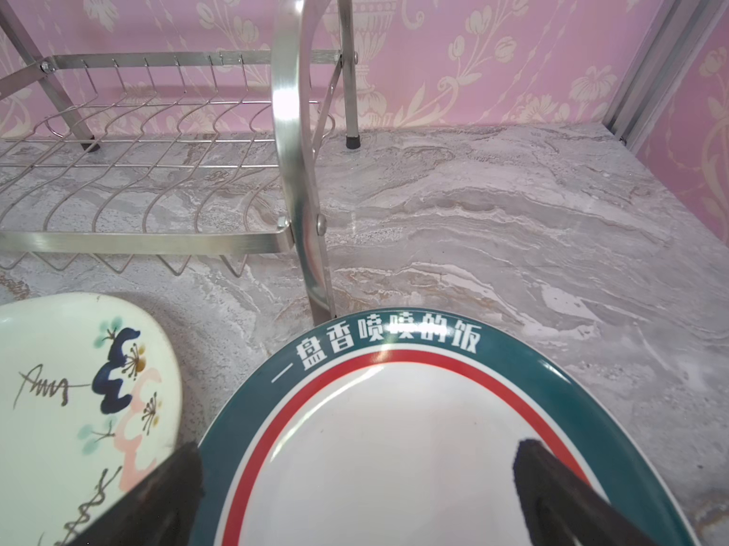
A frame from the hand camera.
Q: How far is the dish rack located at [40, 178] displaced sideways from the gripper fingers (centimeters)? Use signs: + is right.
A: -33.7
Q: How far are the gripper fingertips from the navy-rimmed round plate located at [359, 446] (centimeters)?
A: 7.9
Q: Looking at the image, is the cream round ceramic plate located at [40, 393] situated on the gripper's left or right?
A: left
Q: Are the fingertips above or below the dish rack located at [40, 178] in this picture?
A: below
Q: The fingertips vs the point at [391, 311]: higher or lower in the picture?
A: lower
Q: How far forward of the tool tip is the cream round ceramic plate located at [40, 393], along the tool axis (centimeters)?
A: 7.6
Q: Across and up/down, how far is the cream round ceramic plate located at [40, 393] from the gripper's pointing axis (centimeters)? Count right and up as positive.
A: [-18.1, -5.1]
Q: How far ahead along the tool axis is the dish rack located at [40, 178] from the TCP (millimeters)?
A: 293
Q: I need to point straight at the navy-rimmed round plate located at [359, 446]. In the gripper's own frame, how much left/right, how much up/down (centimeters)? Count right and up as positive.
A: [0.3, -6.1]
